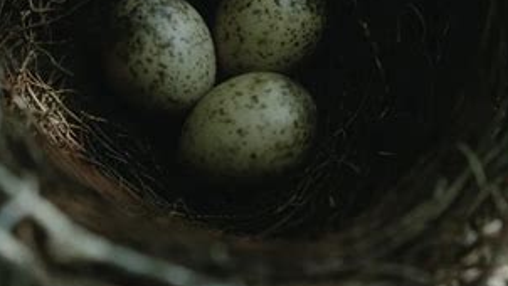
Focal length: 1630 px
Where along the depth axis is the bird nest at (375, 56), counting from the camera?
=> 28.0 cm
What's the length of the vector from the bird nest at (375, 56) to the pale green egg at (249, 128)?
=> 2.8 cm
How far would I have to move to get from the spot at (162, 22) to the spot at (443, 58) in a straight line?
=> 4.8 cm
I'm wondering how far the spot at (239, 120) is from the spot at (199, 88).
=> 1.6 cm
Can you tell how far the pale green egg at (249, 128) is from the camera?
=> 26.7 cm
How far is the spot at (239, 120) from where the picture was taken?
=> 26.7 cm
